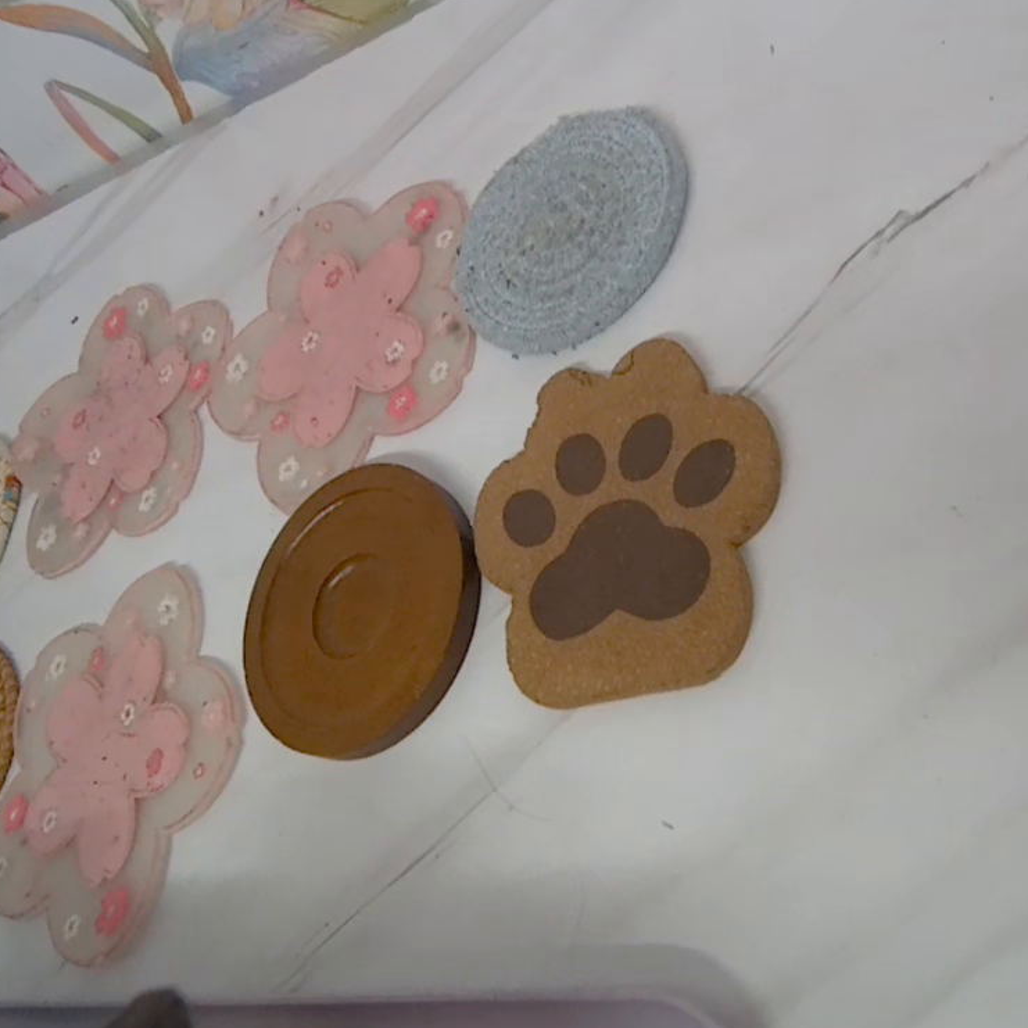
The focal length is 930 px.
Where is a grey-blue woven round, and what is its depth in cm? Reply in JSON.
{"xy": [572, 226], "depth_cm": 37.9}
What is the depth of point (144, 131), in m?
0.611
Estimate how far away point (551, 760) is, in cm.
31.3
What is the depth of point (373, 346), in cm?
41.7
